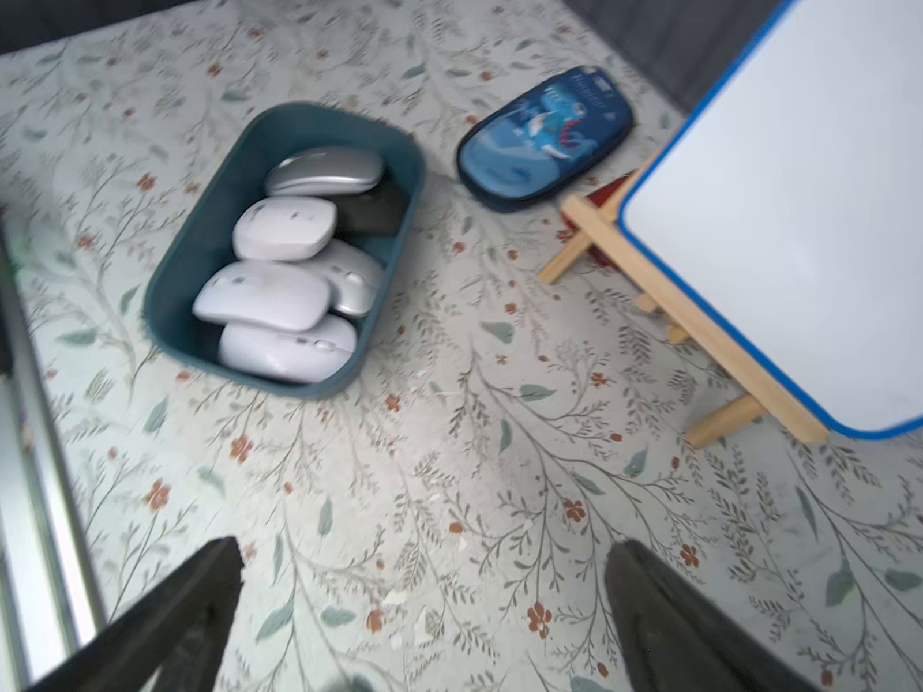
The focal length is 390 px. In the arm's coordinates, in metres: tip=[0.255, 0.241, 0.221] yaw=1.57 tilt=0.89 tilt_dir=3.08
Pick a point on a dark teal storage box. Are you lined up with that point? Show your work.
Dark teal storage box: at (292, 128)
Where the gripper would land, going straight down: (407, 537)
Offset right in the picture ≈ -0.119 m
Offset up in the picture ≈ 0.322 m
Picture right, in the arm's axes = (cos(yaw), sin(yaw)) = (cos(1.57), sin(1.57)) = (0.001, 1.000)
Picture up, in the arm's axes = (-sin(yaw), cos(yaw)) = (-1.000, 0.001)
Move = offset right * picture right + offset up * picture up = -0.119 * (0.001, 1.000) + 0.322 * (-1.000, 0.001) = (-0.322, -0.119) m
New position = tip + move = (0.255, 0.241) + (-0.322, -0.119) = (-0.067, 0.122) m
Distance to move = sqrt((-0.322)^2 + (-0.119)^2) = 0.343 m
Lined up (within 0.02 m)? 0.343 >= 0.02, so no
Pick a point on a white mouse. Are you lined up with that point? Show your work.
White mouse: at (266, 294)
Where the gripper would land, going straight down: (407, 537)
Offset right in the picture ≈ -0.116 m
Offset up in the picture ≈ 0.159 m
Picture right, in the arm's axes = (cos(yaw), sin(yaw)) = (cos(1.57), sin(1.57)) = (0.001, 1.000)
Picture up, in the arm's axes = (-sin(yaw), cos(yaw)) = (-1.000, 0.001)
Move = offset right * picture right + offset up * picture up = -0.116 * (0.001, 1.000) + 0.159 * (-1.000, 0.001) = (-0.159, -0.116) m
New position = tip + move = (0.255, 0.241) + (-0.159, -0.116) = (0.096, 0.125) m
Distance to move = sqrt((-0.159)^2 + (-0.116)^2) = 0.197 m
Lined up (within 0.02 m)? 0.197 >= 0.02, so no
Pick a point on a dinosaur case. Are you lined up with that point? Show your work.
Dinosaur case: at (566, 123)
Where the gripper would land, going straight down: (407, 537)
Offset right in the picture ≈ 0.151 m
Offset up in the picture ≈ 0.364 m
Picture right, in the arm's axes = (cos(yaw), sin(yaw)) = (cos(1.57), sin(1.57)) = (0.001, 1.000)
Picture up, in the arm's axes = (-sin(yaw), cos(yaw)) = (-1.000, 0.001)
Move = offset right * picture right + offset up * picture up = 0.151 * (0.001, 1.000) + 0.364 * (-1.000, 0.001) = (-0.364, 0.151) m
New position = tip + move = (0.255, 0.241) + (-0.364, 0.151) = (-0.109, 0.392) m
Distance to move = sqrt((-0.364)^2 + 0.151^2) = 0.394 m
Lined up (within 0.02 m)? 0.394 >= 0.02, so no
